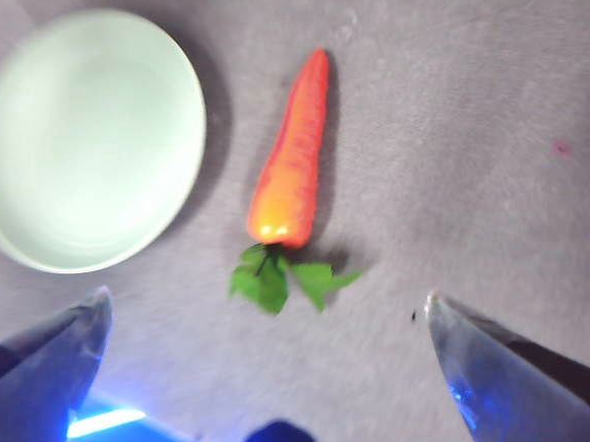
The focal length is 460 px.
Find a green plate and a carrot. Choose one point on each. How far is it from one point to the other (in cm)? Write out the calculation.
Green plate: at (86, 137), depth ≈ 36.5 cm
Carrot: at (292, 156), depth ≈ 28.9 cm
Offset across the image ≈ 16.1 cm
Depth offset = 36.5 - 28.9 = 7.6 cm
Total distance = √(offset across the image² + depth offset²) = √(16.1² + 7.6²) = 17.8 cm
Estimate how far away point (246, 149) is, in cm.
32.8
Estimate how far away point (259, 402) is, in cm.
29.9
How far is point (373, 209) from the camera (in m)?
0.297
